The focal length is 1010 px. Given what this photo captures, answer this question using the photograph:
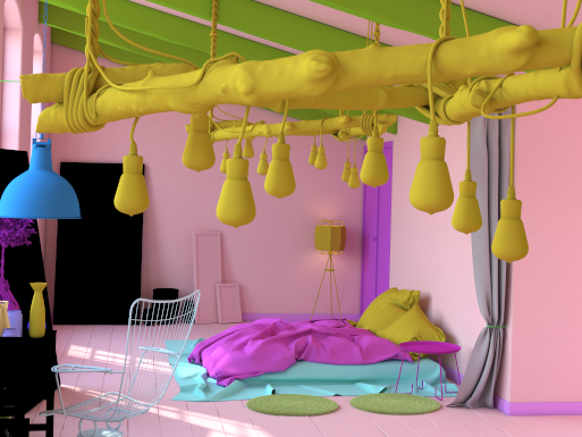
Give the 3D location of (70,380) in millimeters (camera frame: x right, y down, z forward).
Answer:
(-2128, 1566, 9904)

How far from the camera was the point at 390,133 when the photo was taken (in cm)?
1294

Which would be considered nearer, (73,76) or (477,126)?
(73,76)

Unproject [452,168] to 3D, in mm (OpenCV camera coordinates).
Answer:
(1695, -526, 10523)

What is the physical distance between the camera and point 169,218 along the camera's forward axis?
46.9ft

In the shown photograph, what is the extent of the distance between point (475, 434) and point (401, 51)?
6285 mm

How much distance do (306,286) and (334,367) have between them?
4611mm

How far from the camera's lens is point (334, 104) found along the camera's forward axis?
10.9ft

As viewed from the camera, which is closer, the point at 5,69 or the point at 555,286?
the point at 555,286

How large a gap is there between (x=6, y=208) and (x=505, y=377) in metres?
4.70

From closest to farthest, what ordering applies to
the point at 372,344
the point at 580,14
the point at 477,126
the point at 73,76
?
the point at 73,76 → the point at 580,14 → the point at 477,126 → the point at 372,344

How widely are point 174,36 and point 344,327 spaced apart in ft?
12.1

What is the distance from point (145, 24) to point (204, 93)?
8.24m

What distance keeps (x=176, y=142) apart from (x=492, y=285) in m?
6.63

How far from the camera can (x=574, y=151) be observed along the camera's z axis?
28.9 ft

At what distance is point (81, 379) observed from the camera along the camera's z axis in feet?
32.7

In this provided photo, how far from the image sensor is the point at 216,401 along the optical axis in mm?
9128

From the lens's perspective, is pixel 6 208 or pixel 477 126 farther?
pixel 477 126

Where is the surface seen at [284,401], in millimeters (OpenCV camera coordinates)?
(-58, 1618, 9028)

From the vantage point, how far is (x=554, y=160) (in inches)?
346

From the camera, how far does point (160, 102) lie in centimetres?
271

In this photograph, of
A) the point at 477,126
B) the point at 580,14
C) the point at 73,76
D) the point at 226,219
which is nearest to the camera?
the point at 226,219

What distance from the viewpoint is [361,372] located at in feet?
32.9
